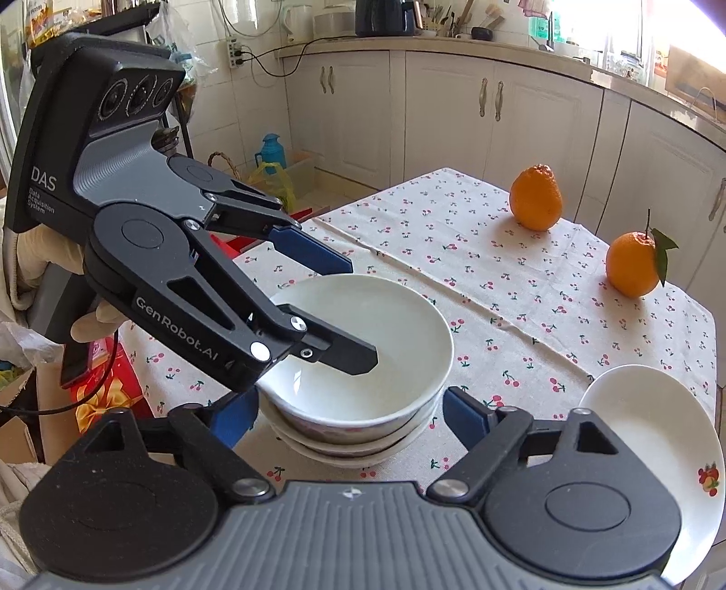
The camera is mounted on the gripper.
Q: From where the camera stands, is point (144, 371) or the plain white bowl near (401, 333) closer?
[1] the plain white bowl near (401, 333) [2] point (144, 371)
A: [1] the plain white bowl near (401, 333)
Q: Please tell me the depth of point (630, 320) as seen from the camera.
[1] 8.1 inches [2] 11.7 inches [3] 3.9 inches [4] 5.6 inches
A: [2] 11.7 inches
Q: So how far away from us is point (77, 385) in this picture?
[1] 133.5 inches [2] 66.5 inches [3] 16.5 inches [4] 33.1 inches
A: [3] 16.5 inches
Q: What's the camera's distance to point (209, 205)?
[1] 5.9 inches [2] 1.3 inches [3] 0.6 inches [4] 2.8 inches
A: [1] 5.9 inches
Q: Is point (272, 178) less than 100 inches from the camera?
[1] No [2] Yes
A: [2] Yes
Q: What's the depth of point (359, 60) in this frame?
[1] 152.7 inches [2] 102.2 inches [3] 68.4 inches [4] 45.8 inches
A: [4] 45.8 inches
